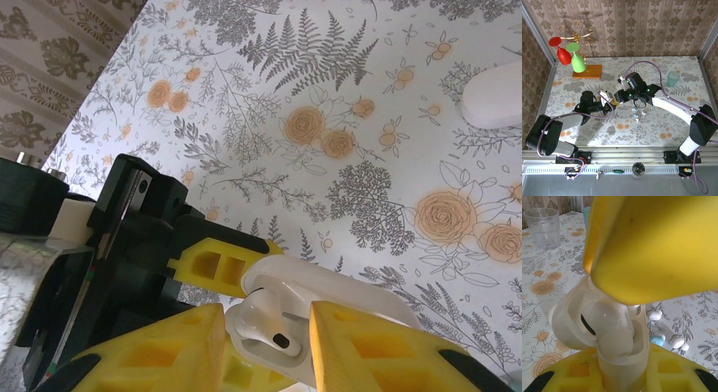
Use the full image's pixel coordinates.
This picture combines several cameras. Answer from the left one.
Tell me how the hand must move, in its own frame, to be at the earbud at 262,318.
0.001 meters to the left, 0.008 meters down and 0.007 meters forward, gripper frame.
